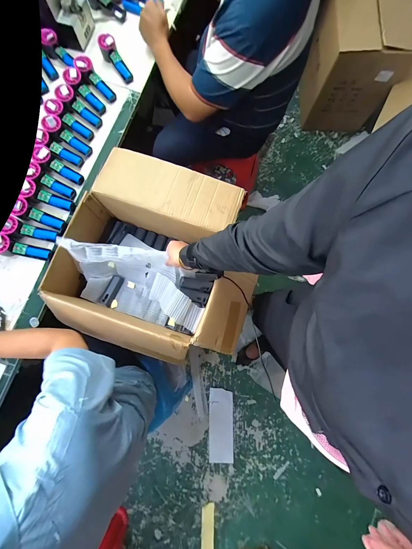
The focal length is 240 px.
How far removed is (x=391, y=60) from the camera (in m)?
1.11

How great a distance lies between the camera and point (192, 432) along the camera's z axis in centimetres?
130.5

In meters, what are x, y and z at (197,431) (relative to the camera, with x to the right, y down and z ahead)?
(-0.046, 0.851, 1.302)

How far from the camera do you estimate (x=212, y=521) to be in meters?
1.22

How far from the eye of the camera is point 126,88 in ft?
2.69

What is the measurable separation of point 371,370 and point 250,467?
1.45 meters

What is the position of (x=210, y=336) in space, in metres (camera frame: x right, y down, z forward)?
(0.012, 0.164, 0.628)

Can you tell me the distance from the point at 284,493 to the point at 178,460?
57.7 cm

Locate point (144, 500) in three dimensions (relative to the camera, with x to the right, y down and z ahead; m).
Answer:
(-0.322, 1.180, 1.251)

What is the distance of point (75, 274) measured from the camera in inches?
29.23

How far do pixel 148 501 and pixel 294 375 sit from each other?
1367mm

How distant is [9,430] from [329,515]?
61.36 inches

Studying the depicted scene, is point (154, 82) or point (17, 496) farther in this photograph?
point (154, 82)

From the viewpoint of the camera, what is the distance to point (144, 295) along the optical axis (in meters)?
0.76

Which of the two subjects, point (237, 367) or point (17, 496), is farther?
point (237, 367)

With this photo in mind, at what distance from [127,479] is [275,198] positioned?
181.5 cm

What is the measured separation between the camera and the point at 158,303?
30.54 inches

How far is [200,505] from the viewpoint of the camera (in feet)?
4.08

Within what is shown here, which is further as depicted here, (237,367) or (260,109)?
(237,367)

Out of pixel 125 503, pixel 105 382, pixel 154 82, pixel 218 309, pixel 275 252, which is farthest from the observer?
pixel 154 82

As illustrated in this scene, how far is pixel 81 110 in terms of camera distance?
2.537ft

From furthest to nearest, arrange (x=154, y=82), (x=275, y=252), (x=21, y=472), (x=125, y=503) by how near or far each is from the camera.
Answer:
(x=154, y=82) → (x=125, y=503) → (x=21, y=472) → (x=275, y=252)

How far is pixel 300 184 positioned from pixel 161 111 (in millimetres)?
1096
